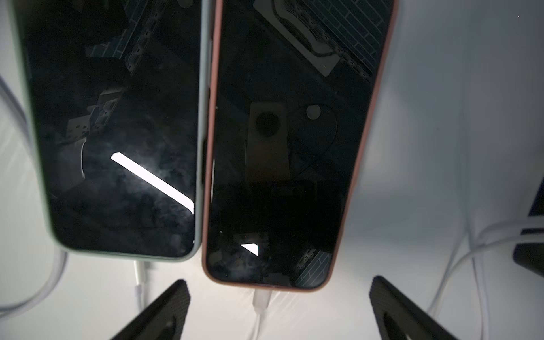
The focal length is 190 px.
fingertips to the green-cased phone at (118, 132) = left by 7.2 centimeters; up by 6.5 centimeters; forward by 2.3 centimeters
